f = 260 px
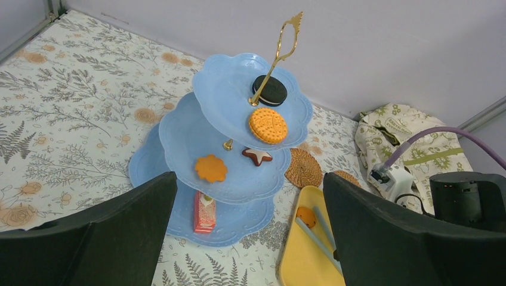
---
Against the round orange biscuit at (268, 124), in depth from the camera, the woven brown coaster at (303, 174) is farther.
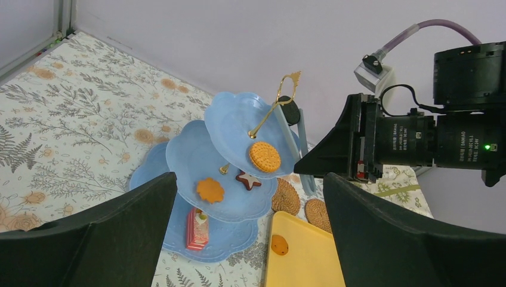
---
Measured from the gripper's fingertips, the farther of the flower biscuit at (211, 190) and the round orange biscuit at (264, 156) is the flower biscuit.
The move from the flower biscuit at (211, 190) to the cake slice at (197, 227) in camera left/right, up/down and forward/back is 2.8 cm to the left, 6.7 cm down and 3.4 cm forward.
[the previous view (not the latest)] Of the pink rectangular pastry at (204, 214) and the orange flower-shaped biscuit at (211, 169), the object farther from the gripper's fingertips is the pink rectangular pastry.
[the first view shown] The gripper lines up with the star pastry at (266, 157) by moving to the right.
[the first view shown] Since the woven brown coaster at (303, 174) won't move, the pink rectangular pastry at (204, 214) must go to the right in the image to meet it.
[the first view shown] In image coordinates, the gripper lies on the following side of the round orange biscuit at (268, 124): left.
